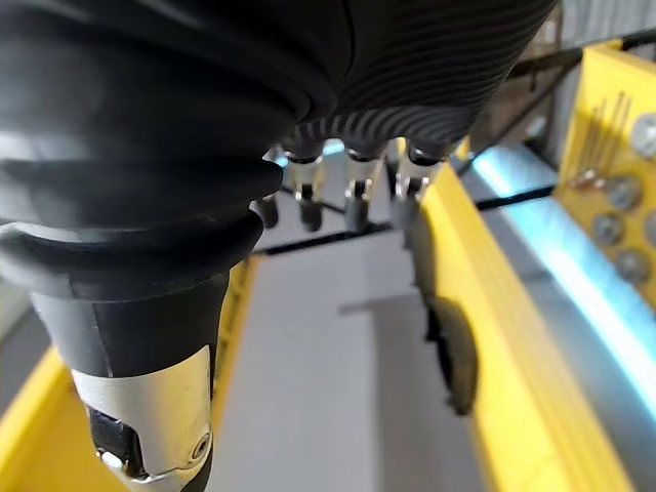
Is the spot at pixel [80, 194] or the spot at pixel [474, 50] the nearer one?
The spot at pixel [80, 194]
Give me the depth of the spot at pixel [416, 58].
About 0.069 m
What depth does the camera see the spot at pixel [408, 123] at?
About 0.094 m
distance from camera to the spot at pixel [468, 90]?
About 0.081 m
